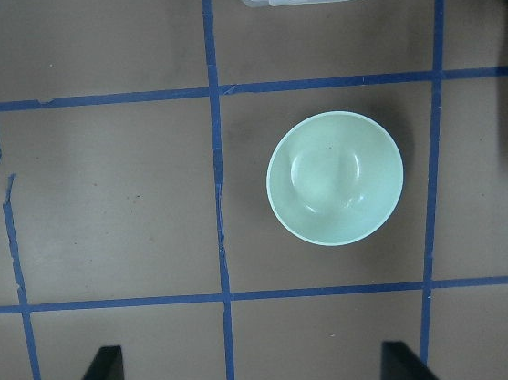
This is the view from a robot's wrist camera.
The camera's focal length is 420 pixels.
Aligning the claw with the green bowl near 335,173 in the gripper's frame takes 11.7 cm to the right and 5.3 cm up.
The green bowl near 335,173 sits 34.3 cm from the gripper's fingertips.
